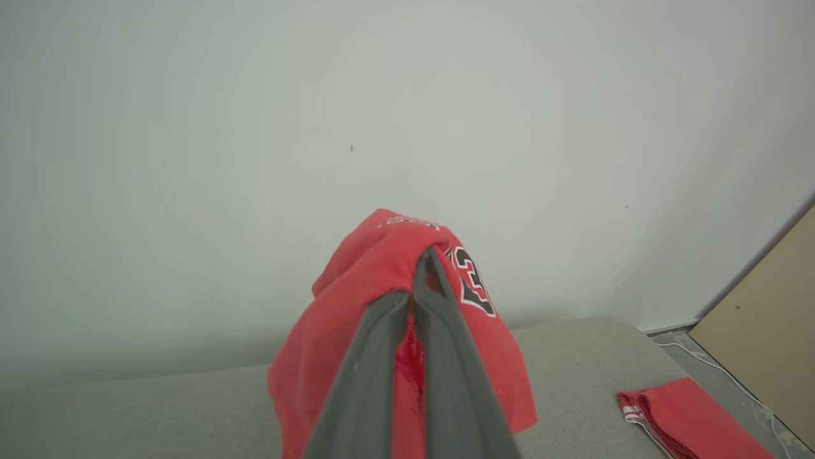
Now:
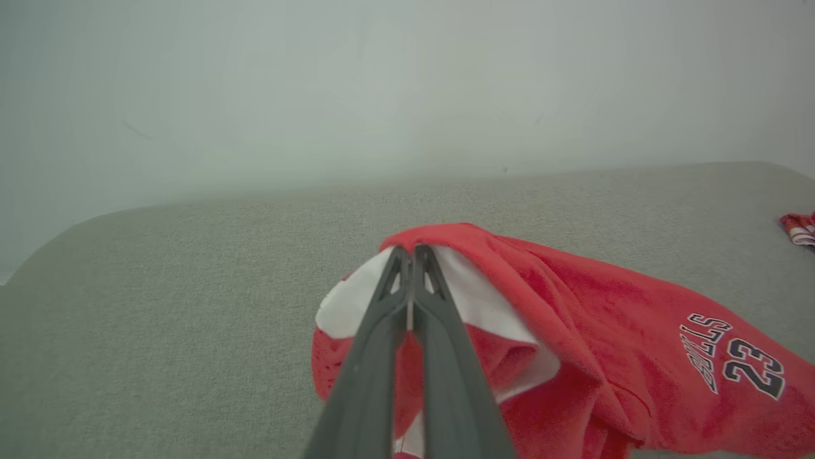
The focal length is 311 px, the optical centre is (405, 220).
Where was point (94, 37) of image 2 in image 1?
out of view
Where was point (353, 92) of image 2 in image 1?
[263, 274]
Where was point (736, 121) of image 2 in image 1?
[589, 278]
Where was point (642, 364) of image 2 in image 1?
out of view
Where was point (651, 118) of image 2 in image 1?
[525, 280]
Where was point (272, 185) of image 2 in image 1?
[164, 350]
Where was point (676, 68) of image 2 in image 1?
[540, 249]
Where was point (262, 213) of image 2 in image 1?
[147, 430]
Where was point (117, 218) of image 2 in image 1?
out of view
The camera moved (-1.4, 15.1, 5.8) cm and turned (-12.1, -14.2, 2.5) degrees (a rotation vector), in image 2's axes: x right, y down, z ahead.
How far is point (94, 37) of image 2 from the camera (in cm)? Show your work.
In image 1: out of view, so can't triangulate
Estimated depth: about 31.3 cm
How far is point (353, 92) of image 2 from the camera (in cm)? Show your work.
In image 1: (263, 274)
Lens distortion: small
Corrected for the turn = (263, 274) rotated by (12.1, 14.2, -2.5) degrees = (351, 210)
Parallax in y = 210 - 92 = 118 px
Pixels from centre = 210 - 220 = -10 px
Depth = (focal length * move down - pixels from centre * move ahead) / parallax = (311 * 15.1 - (-10) * 5.8) / 118 = (4696.1 - (-58)) / 118 = 4754.1 / 118 = 40.3 cm
